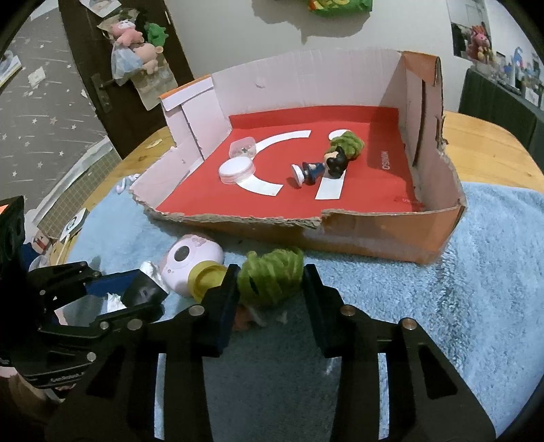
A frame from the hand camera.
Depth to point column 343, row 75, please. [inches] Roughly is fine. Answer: 8 inches
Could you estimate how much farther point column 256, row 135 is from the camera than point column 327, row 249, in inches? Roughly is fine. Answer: 6 inches
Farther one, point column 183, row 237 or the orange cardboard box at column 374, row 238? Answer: Point column 183, row 237
